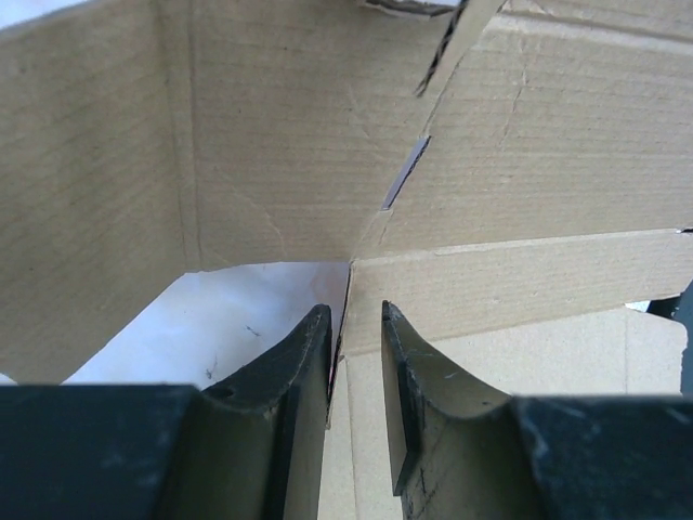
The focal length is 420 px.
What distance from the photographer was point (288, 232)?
0.12 m

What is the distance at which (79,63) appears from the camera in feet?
0.19

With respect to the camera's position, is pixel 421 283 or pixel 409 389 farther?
pixel 421 283

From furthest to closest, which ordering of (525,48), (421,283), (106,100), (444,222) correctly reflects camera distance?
(421,283), (444,222), (525,48), (106,100)

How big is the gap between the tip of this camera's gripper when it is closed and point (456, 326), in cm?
6.7

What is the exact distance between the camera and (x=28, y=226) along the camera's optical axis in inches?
2.67

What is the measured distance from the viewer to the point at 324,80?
82mm

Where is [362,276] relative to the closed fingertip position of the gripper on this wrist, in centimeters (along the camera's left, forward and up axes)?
(-0.3, 0.7, 1.3)

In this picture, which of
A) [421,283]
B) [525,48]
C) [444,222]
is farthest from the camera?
[421,283]

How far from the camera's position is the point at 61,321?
8.7 cm

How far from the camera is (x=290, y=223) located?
121 mm

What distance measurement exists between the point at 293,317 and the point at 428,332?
6.0 cm

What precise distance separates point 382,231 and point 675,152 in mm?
106

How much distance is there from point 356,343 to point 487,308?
0.06 m

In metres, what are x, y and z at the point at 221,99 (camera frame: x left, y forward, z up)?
(0.025, 0.080, 0.031)

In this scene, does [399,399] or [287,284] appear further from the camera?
[287,284]

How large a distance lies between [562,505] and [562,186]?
13.7cm

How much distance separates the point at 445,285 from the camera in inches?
6.89

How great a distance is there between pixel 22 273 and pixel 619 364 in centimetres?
27.9

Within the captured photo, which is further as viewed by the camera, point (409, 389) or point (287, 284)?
point (287, 284)

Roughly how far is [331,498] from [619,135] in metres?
0.18

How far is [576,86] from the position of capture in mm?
104

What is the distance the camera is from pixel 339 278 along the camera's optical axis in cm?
19.3

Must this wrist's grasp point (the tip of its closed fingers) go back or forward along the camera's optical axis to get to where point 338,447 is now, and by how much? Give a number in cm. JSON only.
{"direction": "forward", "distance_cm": 3.7}

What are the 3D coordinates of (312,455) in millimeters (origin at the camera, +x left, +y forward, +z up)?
(8, 81, -38)

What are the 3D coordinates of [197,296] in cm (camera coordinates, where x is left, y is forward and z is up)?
(6.3, 17.1, -1.4)

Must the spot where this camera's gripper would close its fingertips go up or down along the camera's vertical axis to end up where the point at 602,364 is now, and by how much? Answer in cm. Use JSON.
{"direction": "down", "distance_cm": 4.0}
